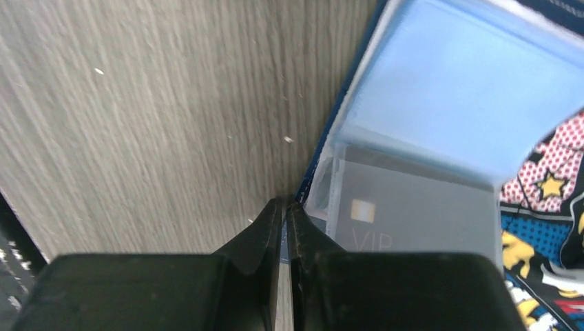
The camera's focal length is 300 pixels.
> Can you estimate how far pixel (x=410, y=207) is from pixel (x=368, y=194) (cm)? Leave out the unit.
2.1
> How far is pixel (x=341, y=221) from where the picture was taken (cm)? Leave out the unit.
12.4
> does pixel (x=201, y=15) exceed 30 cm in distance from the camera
No
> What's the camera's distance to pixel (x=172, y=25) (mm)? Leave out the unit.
105
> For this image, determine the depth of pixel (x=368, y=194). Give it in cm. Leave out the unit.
12.9
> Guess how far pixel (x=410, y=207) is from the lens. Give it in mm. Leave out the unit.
133
